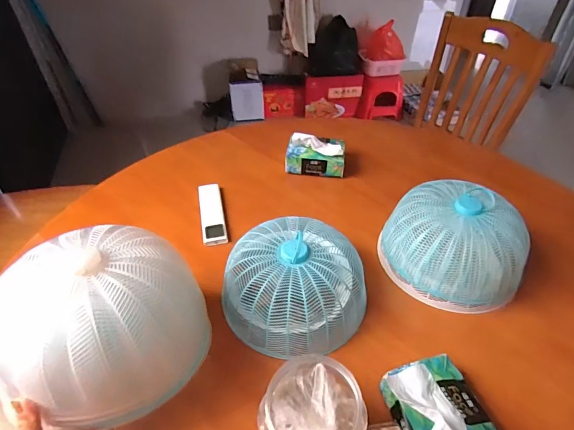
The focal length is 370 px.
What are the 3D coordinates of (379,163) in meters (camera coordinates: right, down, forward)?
(0.224, -0.125, 0.901)

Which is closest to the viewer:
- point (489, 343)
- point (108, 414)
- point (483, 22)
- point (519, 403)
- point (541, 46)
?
point (108, 414)

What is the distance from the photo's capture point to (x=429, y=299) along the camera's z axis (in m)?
0.62

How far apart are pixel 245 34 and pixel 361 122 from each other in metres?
1.67

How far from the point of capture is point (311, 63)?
2342 millimetres

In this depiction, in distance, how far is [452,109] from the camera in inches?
56.68

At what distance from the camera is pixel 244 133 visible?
1039 millimetres

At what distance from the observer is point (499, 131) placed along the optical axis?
129.5 cm

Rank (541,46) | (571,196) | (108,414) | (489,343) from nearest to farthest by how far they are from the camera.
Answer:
1. (108,414)
2. (489,343)
3. (571,196)
4. (541,46)

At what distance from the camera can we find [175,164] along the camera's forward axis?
2.910 ft

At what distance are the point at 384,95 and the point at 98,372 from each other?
2.35m

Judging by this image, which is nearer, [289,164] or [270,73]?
[289,164]

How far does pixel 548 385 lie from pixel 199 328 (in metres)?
0.50

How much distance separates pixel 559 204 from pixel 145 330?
0.80 meters

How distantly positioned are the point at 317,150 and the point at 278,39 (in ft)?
5.93

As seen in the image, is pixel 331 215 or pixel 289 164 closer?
pixel 331 215

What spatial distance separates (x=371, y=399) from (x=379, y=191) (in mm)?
451

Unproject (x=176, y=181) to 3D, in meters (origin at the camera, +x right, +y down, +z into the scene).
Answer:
(-0.243, -0.074, 0.834)

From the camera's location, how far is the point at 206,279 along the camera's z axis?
66.1 cm

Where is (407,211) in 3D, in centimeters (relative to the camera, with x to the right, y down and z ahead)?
(21.0, -0.6, 64.2)

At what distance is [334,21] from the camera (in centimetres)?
218.3

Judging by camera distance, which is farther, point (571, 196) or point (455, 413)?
point (571, 196)

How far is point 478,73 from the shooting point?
133.3 cm
